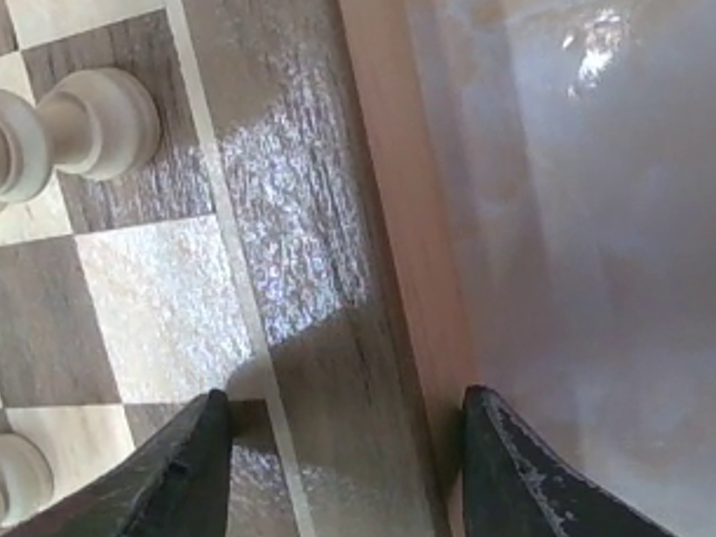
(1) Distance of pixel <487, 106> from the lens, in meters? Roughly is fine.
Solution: 0.14 meters.
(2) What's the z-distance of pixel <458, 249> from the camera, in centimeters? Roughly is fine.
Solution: 15 centimeters.
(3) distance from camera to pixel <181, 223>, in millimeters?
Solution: 153 millimeters.
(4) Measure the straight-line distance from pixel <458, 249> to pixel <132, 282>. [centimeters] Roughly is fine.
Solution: 6 centimeters.
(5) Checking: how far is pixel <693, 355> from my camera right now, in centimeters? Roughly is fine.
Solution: 14 centimeters.
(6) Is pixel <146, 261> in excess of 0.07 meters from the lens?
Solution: Yes.
